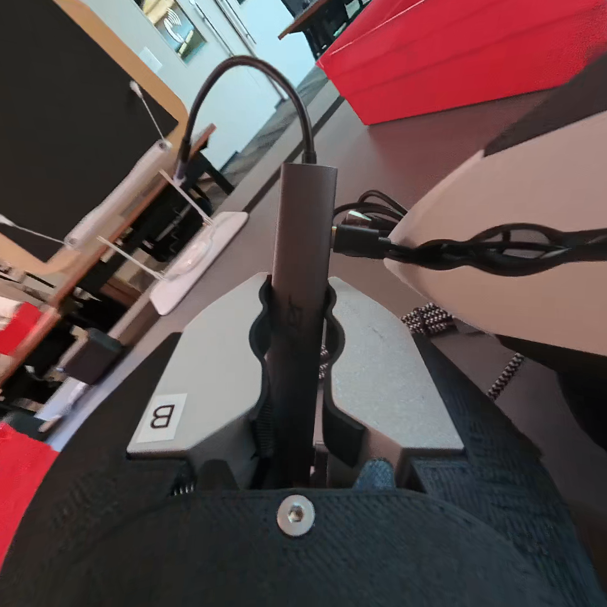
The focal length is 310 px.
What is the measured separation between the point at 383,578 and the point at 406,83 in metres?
0.413

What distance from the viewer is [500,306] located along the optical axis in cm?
10.2

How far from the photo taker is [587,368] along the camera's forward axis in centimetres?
8.9

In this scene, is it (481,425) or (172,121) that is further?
(172,121)

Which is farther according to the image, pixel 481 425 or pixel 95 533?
pixel 481 425

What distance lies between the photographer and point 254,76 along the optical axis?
175.71 inches

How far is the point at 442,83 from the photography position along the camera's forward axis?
1.010ft

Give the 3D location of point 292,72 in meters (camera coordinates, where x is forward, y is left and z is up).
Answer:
(4.688, 0.173, 3.505)

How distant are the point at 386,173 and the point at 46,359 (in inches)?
73.22

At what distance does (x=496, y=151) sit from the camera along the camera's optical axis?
0.288ft

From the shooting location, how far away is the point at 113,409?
0.243ft

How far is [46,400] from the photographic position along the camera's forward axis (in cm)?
180.5

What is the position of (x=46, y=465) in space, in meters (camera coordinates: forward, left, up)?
(0.291, 0.242, -0.153)

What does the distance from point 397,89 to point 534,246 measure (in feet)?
1.021

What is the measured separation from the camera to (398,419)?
7.2 cm

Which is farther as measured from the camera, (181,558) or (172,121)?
(172,121)

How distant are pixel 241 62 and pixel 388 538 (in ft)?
0.532

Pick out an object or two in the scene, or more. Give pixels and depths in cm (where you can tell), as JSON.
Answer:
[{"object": "slim grey metal hub", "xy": [303, 236], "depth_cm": 11.2}, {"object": "black usb-c cable", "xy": [356, 242]}]
